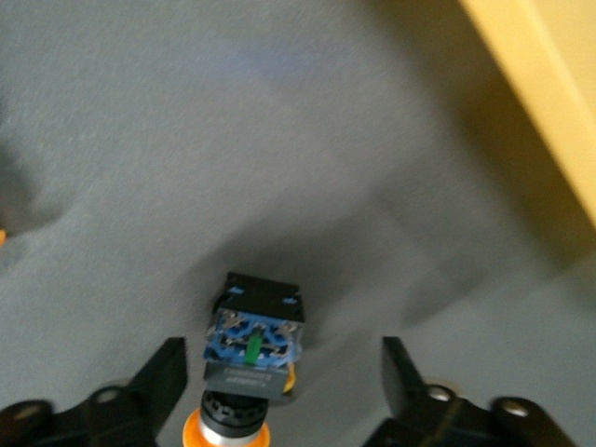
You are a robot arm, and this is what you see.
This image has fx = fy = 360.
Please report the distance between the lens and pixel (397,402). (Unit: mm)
124

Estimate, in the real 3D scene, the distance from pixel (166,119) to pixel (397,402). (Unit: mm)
131

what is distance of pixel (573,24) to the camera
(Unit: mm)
132

